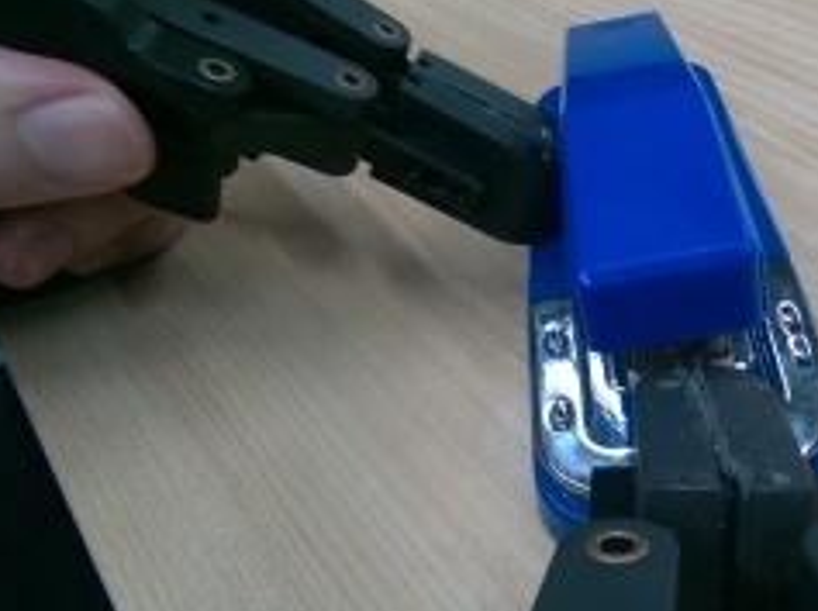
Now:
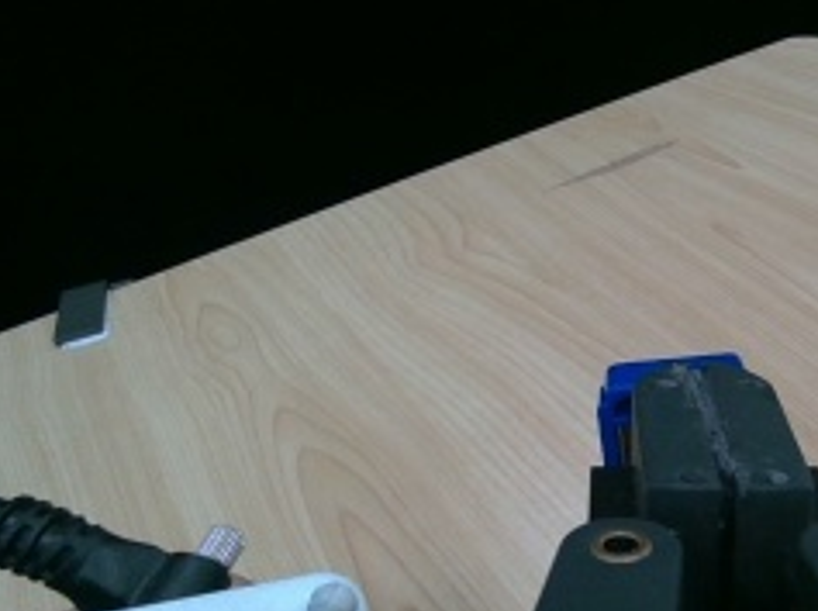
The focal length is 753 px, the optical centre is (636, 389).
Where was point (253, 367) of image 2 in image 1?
out of view
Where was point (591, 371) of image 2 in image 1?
out of view
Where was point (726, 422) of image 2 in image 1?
on the gripper
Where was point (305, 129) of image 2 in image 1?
out of view
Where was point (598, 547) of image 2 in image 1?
on the gripper
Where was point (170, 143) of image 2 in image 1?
out of view
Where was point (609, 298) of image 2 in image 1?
out of view
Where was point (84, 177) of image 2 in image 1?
out of view
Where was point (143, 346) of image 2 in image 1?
out of view
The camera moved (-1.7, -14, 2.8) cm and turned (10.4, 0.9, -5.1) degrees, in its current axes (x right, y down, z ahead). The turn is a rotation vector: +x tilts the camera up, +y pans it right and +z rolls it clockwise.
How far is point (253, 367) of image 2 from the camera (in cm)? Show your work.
Same point in image 1: out of view, so can't triangulate
Estimated depth ~ 32.3 cm
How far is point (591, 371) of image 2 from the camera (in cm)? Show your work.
Same point in image 1: out of view, so can't triangulate
Estimated depth ~ 30.9 cm
